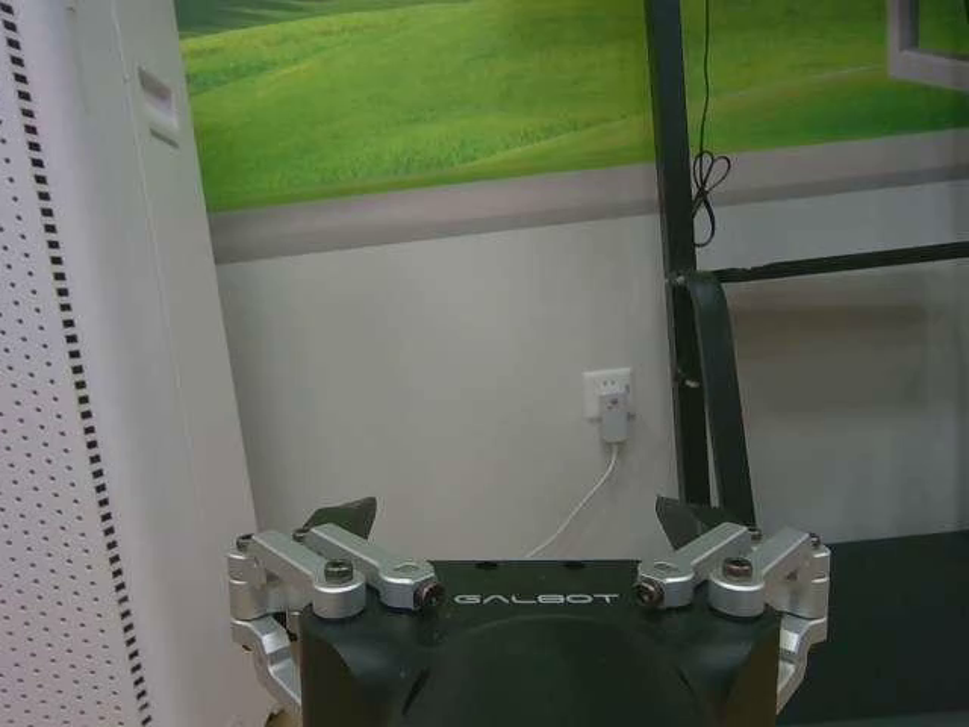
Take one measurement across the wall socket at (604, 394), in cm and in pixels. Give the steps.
Real size ≈ 8.3 cm
Opposite edges: (583, 396), (631, 392)
Apparent size = √((631 - 583)² + (396 - 392)²) = 48 px
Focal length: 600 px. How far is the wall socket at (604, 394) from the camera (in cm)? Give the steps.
Distance = focal length · real size / apparent size = 600 · 8.3 / 48 = 103.8 cm
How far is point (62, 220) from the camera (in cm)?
52.0
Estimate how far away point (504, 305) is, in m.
1.02
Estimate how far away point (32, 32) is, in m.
0.50
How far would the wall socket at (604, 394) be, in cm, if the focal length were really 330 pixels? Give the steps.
Distance = focal length · real size / apparent size = 330 · 8.3 / 48 = 57.1 cm
